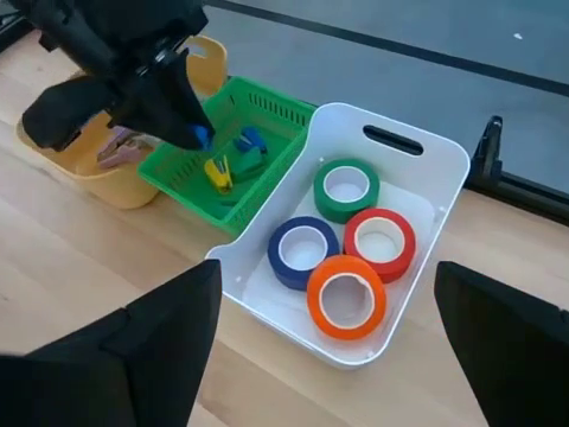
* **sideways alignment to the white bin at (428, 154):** right by 103 mm
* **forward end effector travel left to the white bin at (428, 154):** 231 mm
